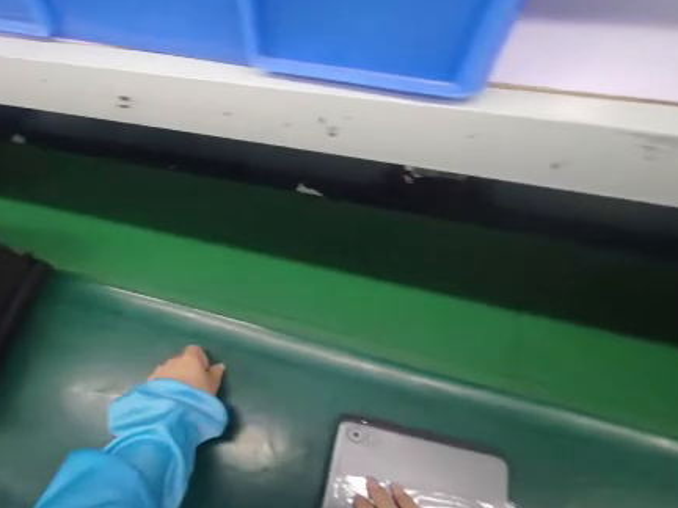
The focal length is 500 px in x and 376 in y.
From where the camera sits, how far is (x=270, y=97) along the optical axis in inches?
9.59

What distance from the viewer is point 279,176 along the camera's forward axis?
788 millimetres

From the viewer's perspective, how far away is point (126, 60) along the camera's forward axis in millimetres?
248

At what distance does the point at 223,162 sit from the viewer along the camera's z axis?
0.79 meters

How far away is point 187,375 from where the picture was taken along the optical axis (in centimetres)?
52.6

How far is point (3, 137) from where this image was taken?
32.84 inches

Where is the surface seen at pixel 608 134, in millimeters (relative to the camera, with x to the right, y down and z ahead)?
(108, -67, 236)

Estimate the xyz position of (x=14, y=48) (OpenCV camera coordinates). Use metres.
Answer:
(-0.188, -0.161, 0.249)

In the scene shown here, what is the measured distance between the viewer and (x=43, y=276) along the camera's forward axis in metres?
0.61

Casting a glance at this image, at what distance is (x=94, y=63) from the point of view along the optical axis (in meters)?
0.25

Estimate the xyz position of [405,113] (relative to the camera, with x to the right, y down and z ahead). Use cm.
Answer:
(2.9, -8.6, 23.7)

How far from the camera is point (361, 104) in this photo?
238mm

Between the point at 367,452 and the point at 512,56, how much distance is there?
1.600 feet
